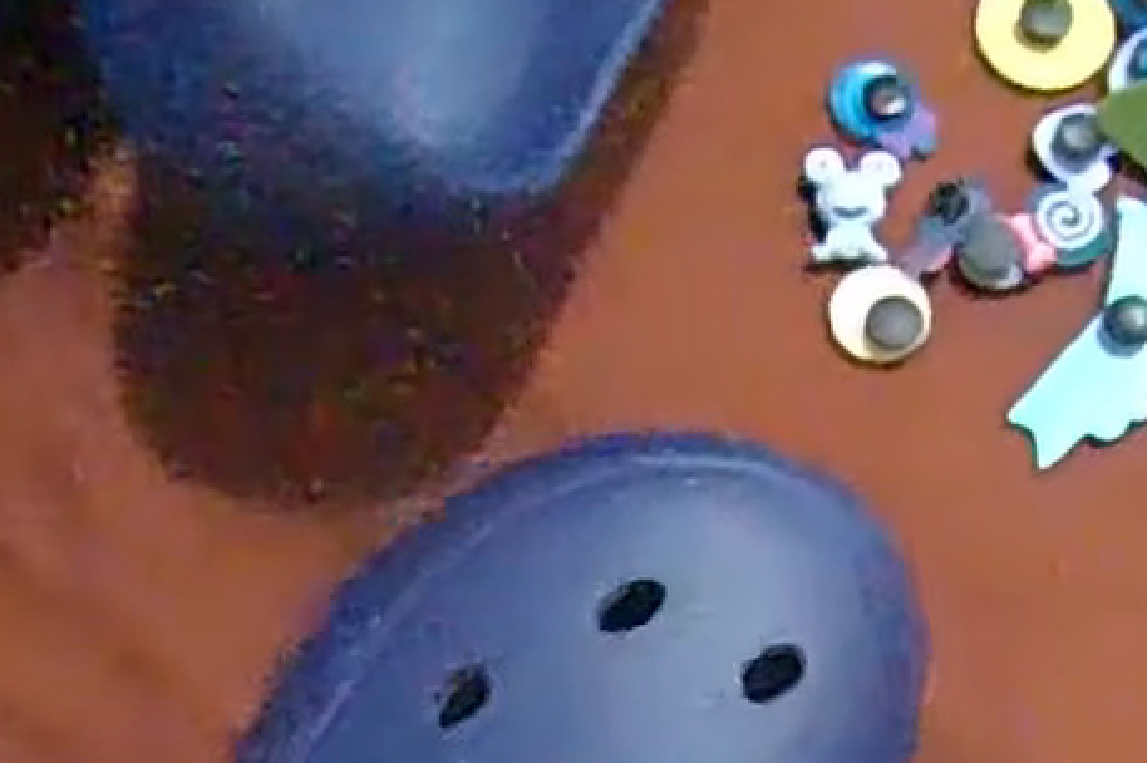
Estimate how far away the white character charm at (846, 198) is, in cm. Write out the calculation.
Opposite edges: (830, 146), (830, 265)
Actual span: about 2.5 cm
Span in pixels = 265 - 146 = 119 px
Focal length: about 1850 px
Depth = focal length * actual span / span in pixels = 1850 * 2.5 / 119 = 38.9 cm
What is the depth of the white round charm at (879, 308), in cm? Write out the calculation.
Opposite edges: (825, 313), (933, 313)
Actual span: about 2.2 cm
Span in pixels = 933 - 825 = 108 px
Depth = focal length * actual span / span in pixels = 1850 * 2.2 / 108 = 37.7 cm
